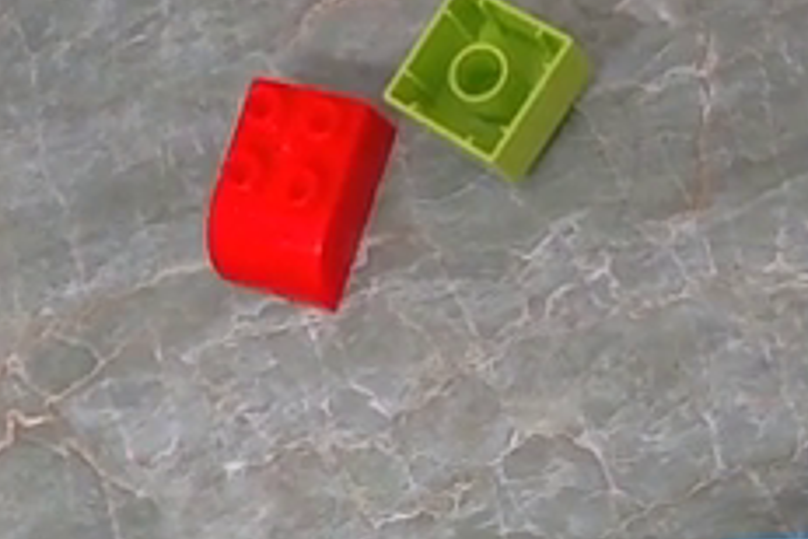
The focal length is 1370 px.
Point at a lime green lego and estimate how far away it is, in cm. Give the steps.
Pixel: (494, 75)
Endpoints: (424, 36), (560, 120)
Size in the image = sqrt((560 - 424)^2 + (120 - 36)^2) = 160 px
Real size ≈ 3.6 cm
Distance from the camera = focal length * real size / size in the image = 1370 * 3.6 / 160 = 30.8 cm
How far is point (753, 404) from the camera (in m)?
0.28
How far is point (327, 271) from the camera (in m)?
0.31
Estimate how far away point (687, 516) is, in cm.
28.6
